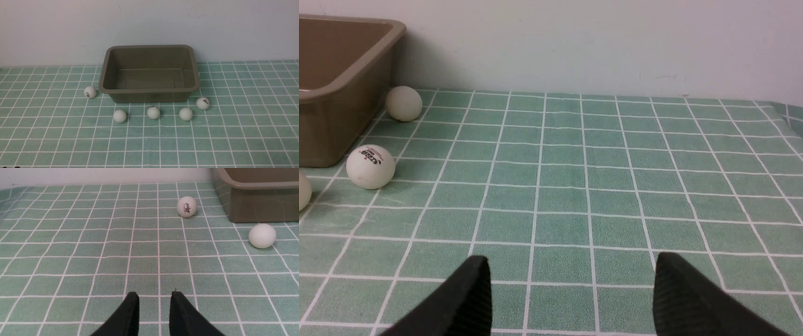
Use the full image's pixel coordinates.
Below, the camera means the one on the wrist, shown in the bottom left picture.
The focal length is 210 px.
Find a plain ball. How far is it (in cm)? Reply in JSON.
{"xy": [262, 235], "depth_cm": 33.0}
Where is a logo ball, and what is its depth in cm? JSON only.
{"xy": [187, 206], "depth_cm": 40.2}
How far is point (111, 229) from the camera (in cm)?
40.4
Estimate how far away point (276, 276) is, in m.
0.306
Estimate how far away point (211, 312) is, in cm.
26.6
